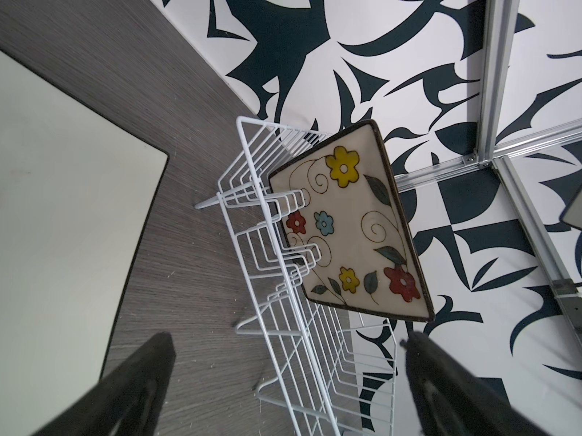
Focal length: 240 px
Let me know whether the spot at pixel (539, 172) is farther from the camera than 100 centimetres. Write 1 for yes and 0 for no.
0

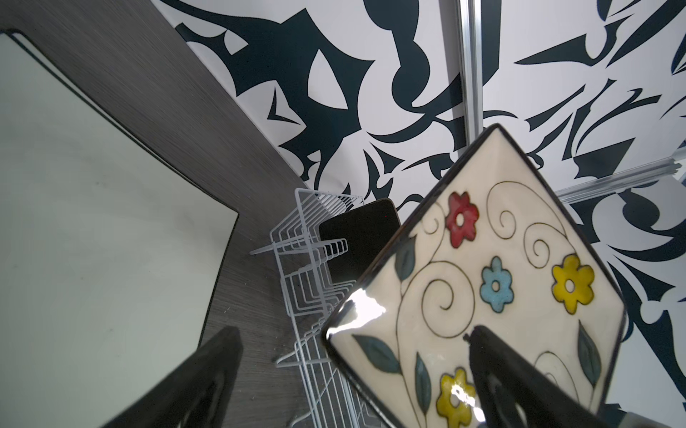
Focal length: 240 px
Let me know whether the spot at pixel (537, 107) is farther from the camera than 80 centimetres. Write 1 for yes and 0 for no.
0

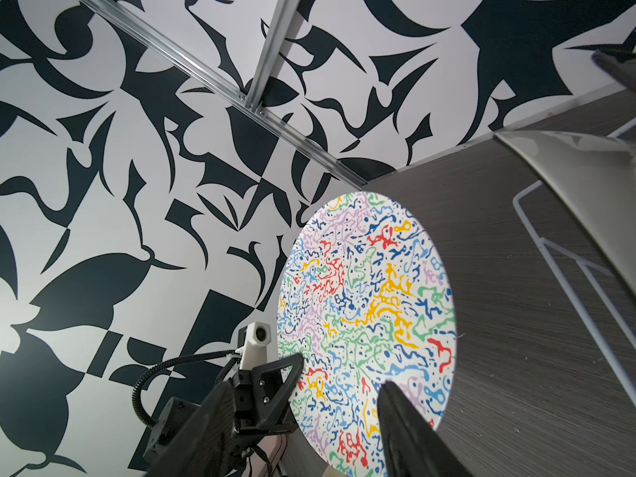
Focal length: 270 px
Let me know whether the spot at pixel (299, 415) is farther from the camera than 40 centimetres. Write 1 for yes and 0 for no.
0

